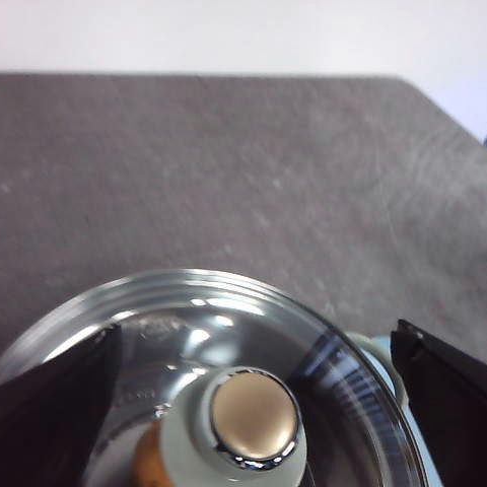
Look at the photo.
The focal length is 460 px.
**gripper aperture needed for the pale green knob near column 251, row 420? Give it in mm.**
40 mm

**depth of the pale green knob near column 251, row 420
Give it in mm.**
204 mm

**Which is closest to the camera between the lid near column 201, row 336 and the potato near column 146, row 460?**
The potato

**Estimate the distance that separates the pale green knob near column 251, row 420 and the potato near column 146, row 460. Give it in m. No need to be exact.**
0.12 m

